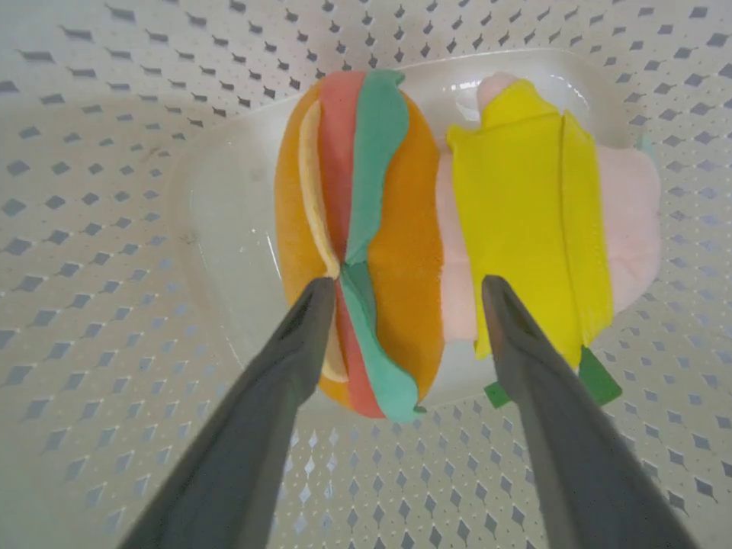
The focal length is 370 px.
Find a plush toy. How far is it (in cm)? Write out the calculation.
Position in the image: (526, 204)
Endpoints: (279, 248), (660, 239)
Span in pixels = sqrt((660 - 279)**2 + (248 - 239)**2) = 381 px
Physical span ~ 14.7 cm
Distance from the camera = focal length * physical span / span in pixels = 370 * 14.7 / 381 = 14.3 cm
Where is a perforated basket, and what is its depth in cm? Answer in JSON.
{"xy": [109, 307], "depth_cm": 15.3}
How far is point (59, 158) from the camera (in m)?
0.128
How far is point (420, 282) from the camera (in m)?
0.136
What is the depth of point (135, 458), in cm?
14.8
